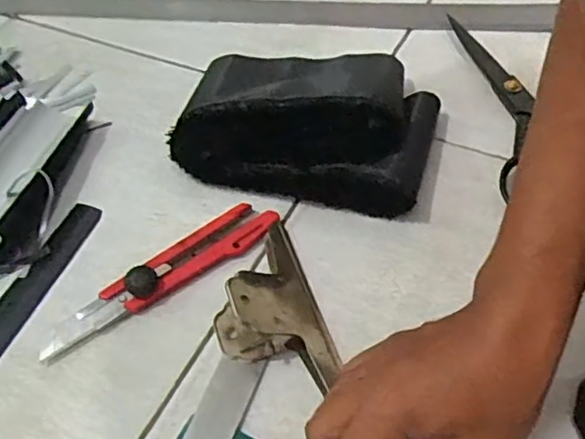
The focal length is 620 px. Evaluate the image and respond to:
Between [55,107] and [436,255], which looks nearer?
[436,255]

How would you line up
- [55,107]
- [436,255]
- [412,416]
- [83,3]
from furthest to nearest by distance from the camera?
[83,3] > [55,107] > [436,255] > [412,416]

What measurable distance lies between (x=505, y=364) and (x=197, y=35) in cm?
45.0

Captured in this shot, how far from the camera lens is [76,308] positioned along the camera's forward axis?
0.43m

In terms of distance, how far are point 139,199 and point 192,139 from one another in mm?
68

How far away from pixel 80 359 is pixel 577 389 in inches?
12.11

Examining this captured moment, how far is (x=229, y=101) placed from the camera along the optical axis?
0.46 metres

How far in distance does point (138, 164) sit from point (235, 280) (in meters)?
0.17

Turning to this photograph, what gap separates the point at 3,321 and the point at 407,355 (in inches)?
11.37

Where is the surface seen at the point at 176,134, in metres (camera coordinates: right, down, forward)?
(-0.088, -0.064, 0.468)

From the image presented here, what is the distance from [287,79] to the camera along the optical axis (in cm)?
49.9

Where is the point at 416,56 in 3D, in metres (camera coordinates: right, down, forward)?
(0.114, -0.149, 0.568)

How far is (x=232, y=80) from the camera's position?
1.654ft

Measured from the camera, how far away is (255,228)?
450mm

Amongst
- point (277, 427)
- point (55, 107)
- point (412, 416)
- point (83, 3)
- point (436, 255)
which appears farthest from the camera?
point (83, 3)

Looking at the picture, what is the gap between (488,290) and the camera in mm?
317

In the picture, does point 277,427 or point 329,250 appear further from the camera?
point 329,250

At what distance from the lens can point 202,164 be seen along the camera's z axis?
468 mm

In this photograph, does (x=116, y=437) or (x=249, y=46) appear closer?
(x=116, y=437)

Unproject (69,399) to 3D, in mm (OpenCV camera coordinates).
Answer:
(-139, 112, 388)

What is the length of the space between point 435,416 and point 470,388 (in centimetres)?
2.1

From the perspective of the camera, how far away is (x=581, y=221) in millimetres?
288

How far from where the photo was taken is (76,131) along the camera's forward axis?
531 millimetres
